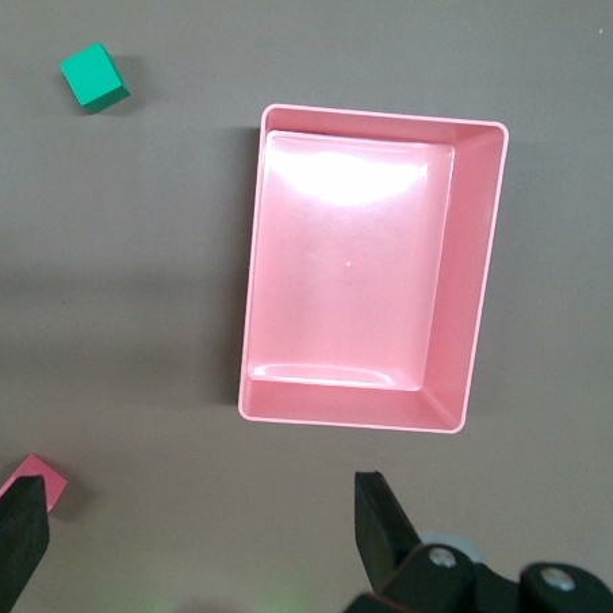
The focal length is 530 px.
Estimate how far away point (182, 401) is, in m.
0.658
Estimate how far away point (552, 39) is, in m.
0.586
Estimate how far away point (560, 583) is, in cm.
9.3
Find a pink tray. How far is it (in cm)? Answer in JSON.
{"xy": [477, 275], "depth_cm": 54.5}
